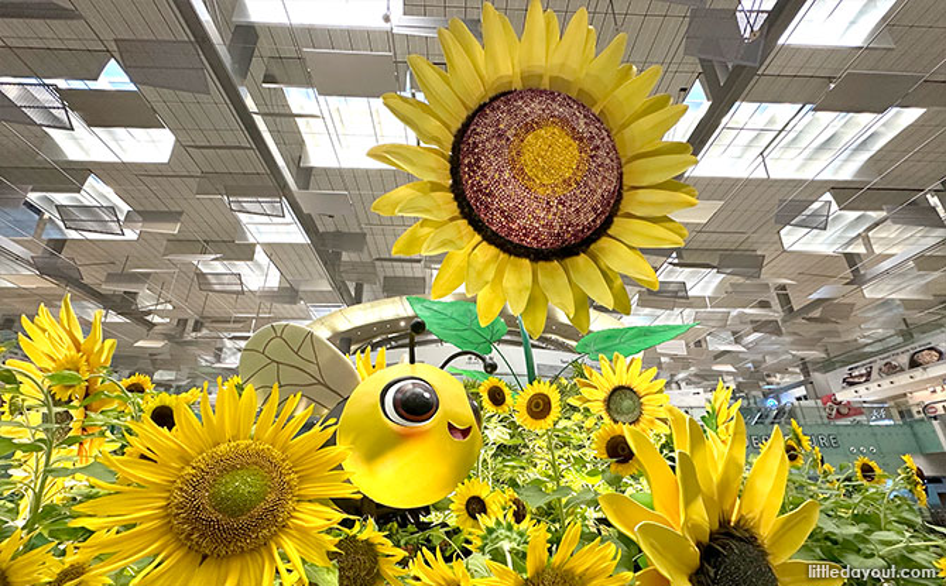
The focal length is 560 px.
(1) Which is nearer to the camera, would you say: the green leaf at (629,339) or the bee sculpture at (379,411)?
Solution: The bee sculpture
